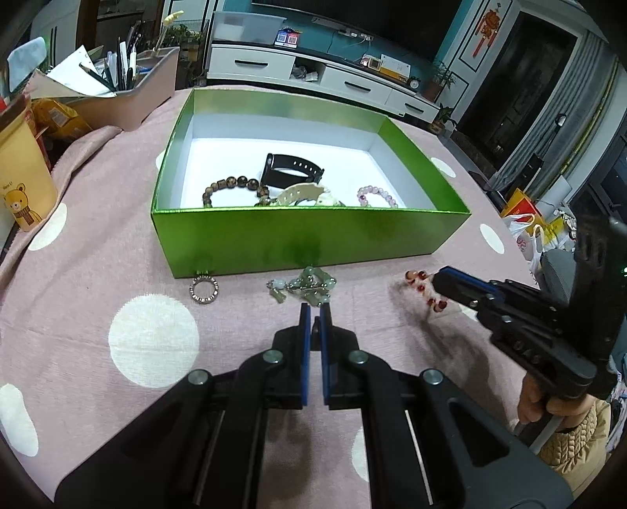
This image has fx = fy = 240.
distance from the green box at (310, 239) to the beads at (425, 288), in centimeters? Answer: 13.3 centimeters.
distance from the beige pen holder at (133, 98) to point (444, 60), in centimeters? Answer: 263.6 centimeters.
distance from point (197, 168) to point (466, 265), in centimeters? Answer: 35.7 centimeters.
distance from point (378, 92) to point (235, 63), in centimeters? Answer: 114.0 centimeters.
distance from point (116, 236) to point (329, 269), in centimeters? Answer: 19.7 centimeters.
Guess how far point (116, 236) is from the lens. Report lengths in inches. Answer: 6.3 inches.
